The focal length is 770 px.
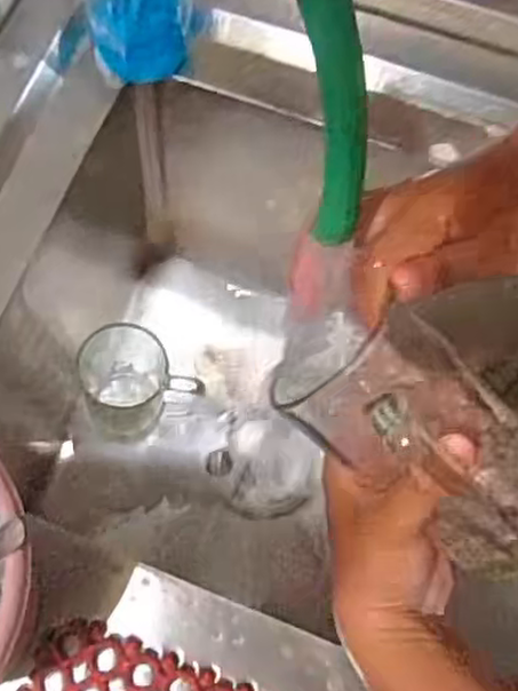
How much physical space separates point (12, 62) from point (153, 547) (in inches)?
18.25

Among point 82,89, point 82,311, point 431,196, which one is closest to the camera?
point 431,196

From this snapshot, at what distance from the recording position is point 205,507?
79.6 cm

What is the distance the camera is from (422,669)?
38.3 cm

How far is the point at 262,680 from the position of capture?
444 millimetres

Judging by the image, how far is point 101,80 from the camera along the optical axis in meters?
0.61

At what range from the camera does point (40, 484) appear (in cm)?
77.4

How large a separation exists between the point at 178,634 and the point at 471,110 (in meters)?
0.43

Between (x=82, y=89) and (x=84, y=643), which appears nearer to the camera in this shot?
(x=84, y=643)

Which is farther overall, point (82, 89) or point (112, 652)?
point (82, 89)

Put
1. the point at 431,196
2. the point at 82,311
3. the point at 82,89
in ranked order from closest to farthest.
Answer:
the point at 431,196 < the point at 82,89 < the point at 82,311

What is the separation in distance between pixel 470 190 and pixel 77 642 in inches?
13.17

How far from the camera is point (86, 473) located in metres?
0.78

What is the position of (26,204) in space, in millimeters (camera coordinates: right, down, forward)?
(-182, -107, 601)

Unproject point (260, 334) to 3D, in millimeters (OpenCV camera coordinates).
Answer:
(-2, -8, 854)

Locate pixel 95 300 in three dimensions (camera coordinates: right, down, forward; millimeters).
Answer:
(-171, -44, 797)

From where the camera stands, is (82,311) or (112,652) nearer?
(112,652)

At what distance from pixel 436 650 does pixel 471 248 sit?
0.20 meters

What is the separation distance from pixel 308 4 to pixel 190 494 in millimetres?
578

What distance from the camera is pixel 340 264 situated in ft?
1.39

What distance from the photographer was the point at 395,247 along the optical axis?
1.335 feet

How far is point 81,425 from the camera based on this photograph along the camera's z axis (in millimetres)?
786

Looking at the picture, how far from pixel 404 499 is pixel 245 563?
412 millimetres
